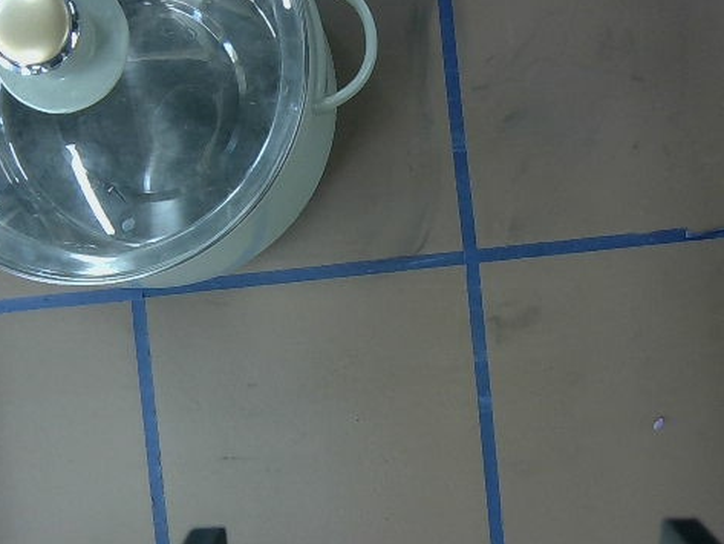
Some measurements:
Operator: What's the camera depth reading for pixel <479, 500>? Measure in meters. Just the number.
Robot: 0.510
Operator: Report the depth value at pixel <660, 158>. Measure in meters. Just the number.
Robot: 0.495
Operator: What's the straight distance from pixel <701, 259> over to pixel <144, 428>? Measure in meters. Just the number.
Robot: 0.421
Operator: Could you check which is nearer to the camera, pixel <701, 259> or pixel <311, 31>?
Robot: pixel <311, 31>
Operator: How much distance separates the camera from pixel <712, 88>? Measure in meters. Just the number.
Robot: 0.491
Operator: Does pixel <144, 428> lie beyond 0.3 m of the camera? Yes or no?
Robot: yes
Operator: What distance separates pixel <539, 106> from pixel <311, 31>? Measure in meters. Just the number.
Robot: 0.194
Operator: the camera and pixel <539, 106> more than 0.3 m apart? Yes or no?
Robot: yes
